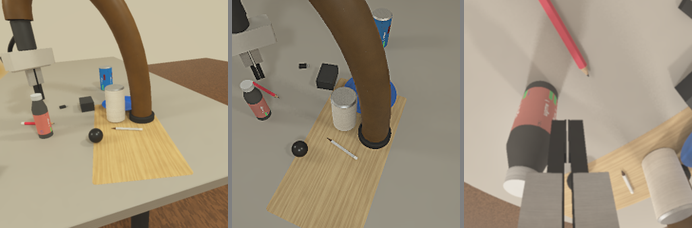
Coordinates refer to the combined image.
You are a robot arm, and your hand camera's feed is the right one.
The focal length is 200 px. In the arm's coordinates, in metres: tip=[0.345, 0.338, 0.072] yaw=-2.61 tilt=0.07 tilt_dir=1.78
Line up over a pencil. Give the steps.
Pencil: at (559, 25)
Going straight down, the gripper lands at: (569, 67)
Error right in the picture ≈ -0.011 m
Error up in the picture ≈ 0.053 m
Picture right, in the arm's axes = (cos(yaw), sin(yaw)) = (cos(-2.61), sin(-2.61)) = (-0.862, -0.507)
Picture up, in the arm's axes = (-sin(yaw), cos(yaw)) = (0.507, -0.862)
Move = error right · picture right + error up · picture up = -0.011 · (-0.862, -0.507) + 0.053 · (0.507, -0.862) = (0.036, -0.040) m
Target = tip + move = (0.345, 0.338) + (0.036, -0.040) = (0.381, 0.298) m
Distance to move = √(0.036² + (-0.040)²) = 0.054 m
Lined up to begin with (within 0.02 m)? 0.054 ≥ 0.02, so no
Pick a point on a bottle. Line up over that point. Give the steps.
Bottle: at (530, 135)
Going straight down, the gripper lands at: (569, 67)
Error right in the picture ≈ -0.032 m
Error up in the picture ≈ -0.018 m
Picture right, in the arm's axes = (cos(yaw), sin(yaw)) = (cos(-2.61), sin(-2.61)) = (-0.862, -0.507)
Picture up, in the arm's axes = (-sin(yaw), cos(yaw)) = (0.507, -0.862)
Move = error right · picture right + error up · picture up = -0.032 · (-0.862, -0.507) + (-0.018) · (0.507, -0.862) = (0.018, 0.032) m
Target = tip + move = (0.345, 0.338) + (0.018, 0.032) = (0.363, 0.370) m
Distance to move = √(0.018² + 0.032²) = 0.037 m
Lined up to begin with (within 0.02 m)? 0.037 ≥ 0.02, so no
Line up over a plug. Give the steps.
Plug: at (691, 9)
Going straight down, the gripper lands at: (569, 67)
Error right in the picture ≈ 0.138 m
Error up in the picture ≈ 0.083 m
Picture right, in the arm's axes = (cos(yaw), sin(yaw)) = (cos(-2.61), sin(-2.61)) = (-0.862, -0.507)
Picture up, in the arm's axes = (-sin(yaw), cos(yaw)) = (0.507, -0.862)
Move = error right · picture right + error up · picture up = 0.138 · (-0.862, -0.507) + 0.083 · (0.507, -0.862) = (-0.077, -0.142) m
Target = tip + move = (0.345, 0.338) + (-0.077, -0.142) = (0.268, 0.196) m
Distance to move = √((-0.077)² + (-0.142)²) = 0.162 m
Lined up to begin with (within 0.02 m)? 0.162 ≥ 0.02, so no
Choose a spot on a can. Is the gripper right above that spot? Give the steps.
Can: at (668, 186)
Going straight down, the gripper lands at: (569, 67)
Error right in the picture ≈ 0.147 m
Error up in the picture ≈ -0.148 m
Picture right, in the arm's axes = (cos(yaw), sin(yaw)) = (cos(-2.61), sin(-2.61)) = (-0.862, -0.507)
Picture up, in the arm's axes = (-sin(yaw), cos(yaw)) = (0.507, -0.862)
Move = error right · picture right + error up · picture up = 0.147 · (-0.862, -0.507) + (-0.148) · (0.507, -0.862) = (-0.202, 0.053) m
Target = tip + move = (0.345, 0.338) + (-0.202, 0.053) = (0.143, 0.391) m
Distance to move = √((-0.202)² + 0.053²) = 0.209 m
Lined up (within 0.02 m)? 0.209 ≥ 0.02, so no
